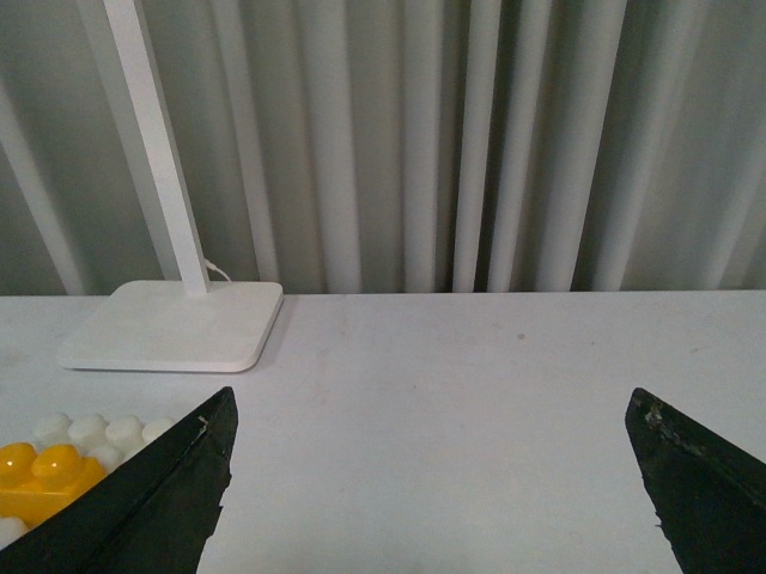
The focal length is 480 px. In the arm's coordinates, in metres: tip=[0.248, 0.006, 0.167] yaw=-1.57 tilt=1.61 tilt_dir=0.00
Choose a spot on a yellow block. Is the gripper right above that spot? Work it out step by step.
Yellow block: pixel (41, 483)
Going straight down, the gripper lands: below the picture
Offset right in the picture ~ -0.235 m
Offset up in the picture ~ 0.134 m
Picture right, in the arm's axes = (cos(yaw), sin(yaw)) = (cos(-1.57), sin(-1.57)) = (0.001, -1.000)
Picture up, in the arm's axes = (-sin(yaw), cos(yaw)) = (1.000, 0.001)
Move = offset right * picture right + offset up * picture up = -0.235 * (0.001, -1.000) + 0.134 * (1.000, 0.001) = (0.134, 0.235) m
Goal = tip + move = (0.248, 0.006) + (0.134, 0.235) = (0.382, 0.241) m
Length of the move = sqrt(0.134**2 + 0.235**2) = 0.271 m
Lined up (within 0.02 m)? 0.271 >= 0.02, so no
